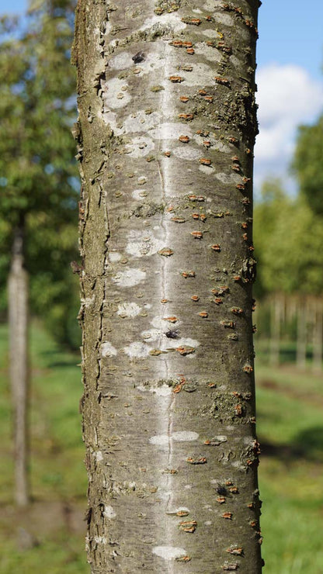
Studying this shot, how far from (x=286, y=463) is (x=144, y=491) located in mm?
9828

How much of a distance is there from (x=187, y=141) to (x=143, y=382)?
63 centimetres

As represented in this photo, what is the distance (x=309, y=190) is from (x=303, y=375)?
7.38m

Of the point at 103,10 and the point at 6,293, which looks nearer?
the point at 103,10

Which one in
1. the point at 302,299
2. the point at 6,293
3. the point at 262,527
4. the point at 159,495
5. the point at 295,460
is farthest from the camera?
the point at 302,299

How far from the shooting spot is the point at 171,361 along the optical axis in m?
1.57

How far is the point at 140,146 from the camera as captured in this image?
1631 mm

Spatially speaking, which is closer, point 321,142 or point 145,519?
point 145,519

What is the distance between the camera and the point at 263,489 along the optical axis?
8617 mm

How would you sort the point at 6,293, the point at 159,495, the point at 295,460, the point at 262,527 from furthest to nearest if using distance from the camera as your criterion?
the point at 6,293 > the point at 295,460 > the point at 262,527 > the point at 159,495

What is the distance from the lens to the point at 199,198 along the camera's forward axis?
1.61 meters

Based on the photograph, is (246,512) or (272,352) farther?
(272,352)

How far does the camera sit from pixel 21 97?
7.62 m

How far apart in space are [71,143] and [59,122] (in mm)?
288

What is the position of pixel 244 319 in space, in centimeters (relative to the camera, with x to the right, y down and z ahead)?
(23, 9, 168)

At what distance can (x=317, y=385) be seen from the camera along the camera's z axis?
2131 centimetres

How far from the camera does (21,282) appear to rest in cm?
778

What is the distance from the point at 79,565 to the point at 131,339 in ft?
16.5

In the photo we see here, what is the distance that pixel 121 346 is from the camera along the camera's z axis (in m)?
1.62

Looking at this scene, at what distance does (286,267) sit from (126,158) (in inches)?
929

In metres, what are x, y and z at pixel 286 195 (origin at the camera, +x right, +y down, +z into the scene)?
(8.97, -6.52, 44.41)

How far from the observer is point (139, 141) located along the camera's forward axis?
1.63m

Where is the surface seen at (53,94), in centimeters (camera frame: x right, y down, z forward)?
(-131, -233, 750)
